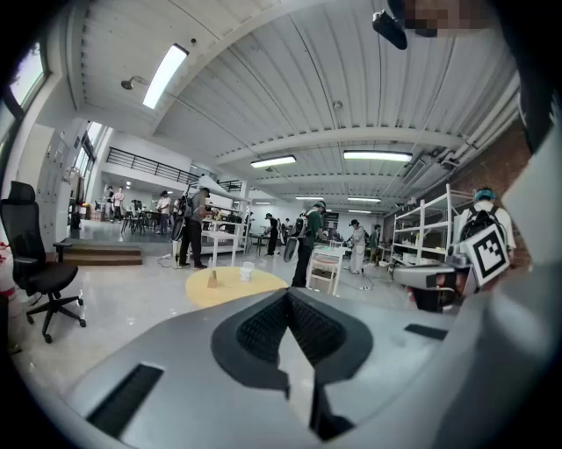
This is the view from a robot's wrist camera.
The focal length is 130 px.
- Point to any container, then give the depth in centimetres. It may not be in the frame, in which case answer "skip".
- <247, 273>, 76 centimeters
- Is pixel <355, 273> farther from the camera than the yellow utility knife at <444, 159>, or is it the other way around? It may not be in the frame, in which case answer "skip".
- skip
